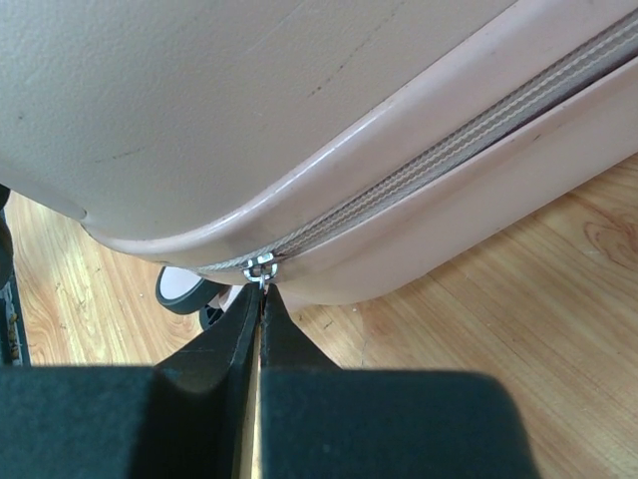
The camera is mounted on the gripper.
Tell which is farther away: pixel (520, 175) or the zipper at (462, 134). Tell me briefly. Answer: Of pixel (520, 175) and the zipper at (462, 134), the one farther from the camera is pixel (520, 175).
Tell which is farther away: pixel (230, 229) or pixel (218, 269). Tell me briefly. Answer: Of pixel (230, 229) and pixel (218, 269), the one farther from the camera is pixel (218, 269).
Tell which is farther away: pixel (616, 214) or pixel (478, 140). Tell me briefly. Answer: Of pixel (616, 214) and pixel (478, 140), the one farther from the camera is pixel (616, 214).
Tell which is farther away: pixel (303, 314) or pixel (571, 54). Tell me briefly. Answer: Of pixel (303, 314) and pixel (571, 54), the one farther from the camera is pixel (303, 314).
